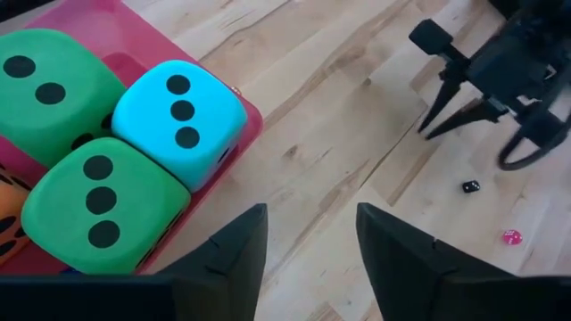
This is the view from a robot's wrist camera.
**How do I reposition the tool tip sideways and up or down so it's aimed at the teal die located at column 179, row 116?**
left 9.0 cm and up 1.5 cm

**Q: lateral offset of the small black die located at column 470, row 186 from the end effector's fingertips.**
right 22.5 cm

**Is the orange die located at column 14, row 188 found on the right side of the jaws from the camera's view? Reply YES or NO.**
NO

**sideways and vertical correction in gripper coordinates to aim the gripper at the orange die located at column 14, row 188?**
left 19.0 cm and down 2.5 cm

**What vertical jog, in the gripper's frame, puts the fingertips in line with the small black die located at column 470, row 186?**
down 10.0 cm

